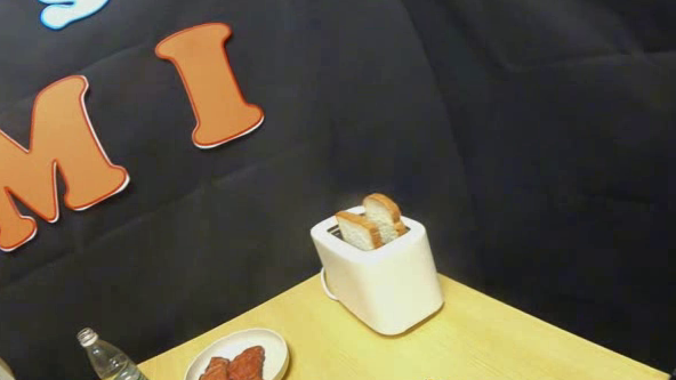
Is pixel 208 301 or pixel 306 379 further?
pixel 208 301

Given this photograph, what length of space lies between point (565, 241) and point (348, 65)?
684 mm

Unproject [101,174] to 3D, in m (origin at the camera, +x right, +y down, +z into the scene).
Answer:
(-0.484, -0.051, 0.640)

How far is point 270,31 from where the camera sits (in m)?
0.757

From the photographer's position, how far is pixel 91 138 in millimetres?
622

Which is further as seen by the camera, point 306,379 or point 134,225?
point 134,225

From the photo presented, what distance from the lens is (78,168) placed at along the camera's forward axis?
2.023ft

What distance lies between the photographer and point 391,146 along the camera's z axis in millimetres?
889

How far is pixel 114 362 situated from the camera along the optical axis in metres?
0.409

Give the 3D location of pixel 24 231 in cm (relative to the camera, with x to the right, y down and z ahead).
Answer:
(-67.5, 7.5, 56.9)

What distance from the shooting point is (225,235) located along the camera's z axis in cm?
77.2

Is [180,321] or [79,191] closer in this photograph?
[79,191]

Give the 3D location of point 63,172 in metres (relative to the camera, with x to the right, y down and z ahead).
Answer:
(-0.564, -0.059, 0.602)

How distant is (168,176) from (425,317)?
0.583 meters

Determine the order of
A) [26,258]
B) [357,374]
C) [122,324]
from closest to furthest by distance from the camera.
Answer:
1. [357,374]
2. [26,258]
3. [122,324]

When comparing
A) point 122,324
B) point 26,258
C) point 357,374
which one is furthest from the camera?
point 122,324

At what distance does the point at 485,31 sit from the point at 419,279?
65.1 centimetres

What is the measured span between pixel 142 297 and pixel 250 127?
0.495 m

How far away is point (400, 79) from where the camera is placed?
886 mm

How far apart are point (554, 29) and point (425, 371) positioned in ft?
2.467

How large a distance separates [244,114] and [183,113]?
0.134 metres

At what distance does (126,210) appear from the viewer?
673 millimetres

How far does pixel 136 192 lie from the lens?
680 mm
